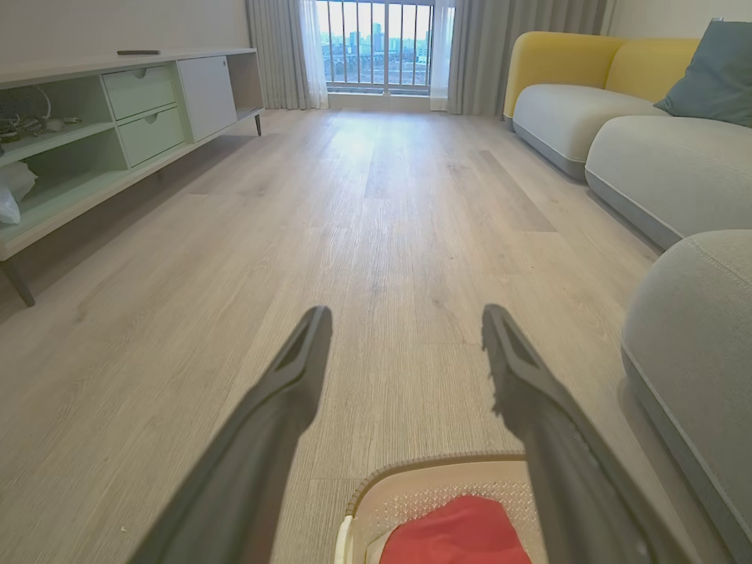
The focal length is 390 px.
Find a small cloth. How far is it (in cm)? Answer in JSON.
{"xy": [464, 533], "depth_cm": 46.0}
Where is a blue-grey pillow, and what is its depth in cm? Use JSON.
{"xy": [724, 88], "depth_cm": 153.9}
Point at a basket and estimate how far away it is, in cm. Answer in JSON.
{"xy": [411, 486], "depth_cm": 46.0}
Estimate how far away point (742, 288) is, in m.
0.470
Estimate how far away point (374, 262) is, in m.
1.166
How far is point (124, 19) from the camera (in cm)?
165.2
